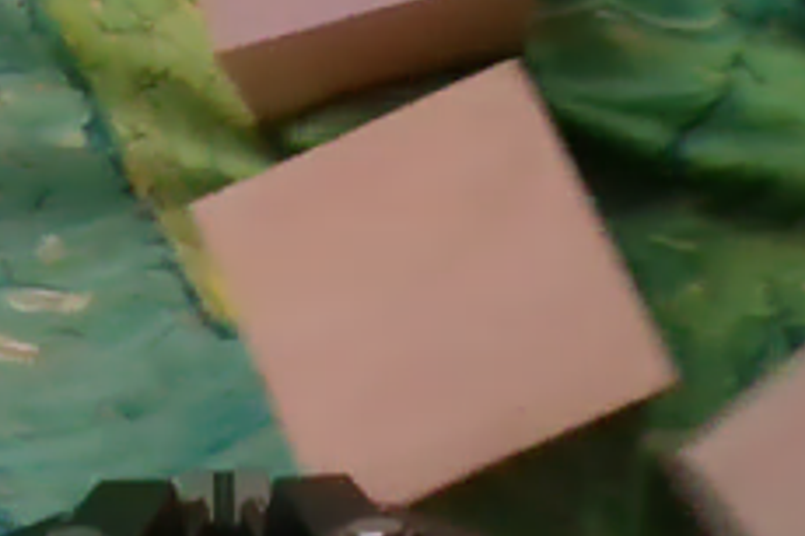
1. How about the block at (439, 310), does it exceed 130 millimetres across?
nope
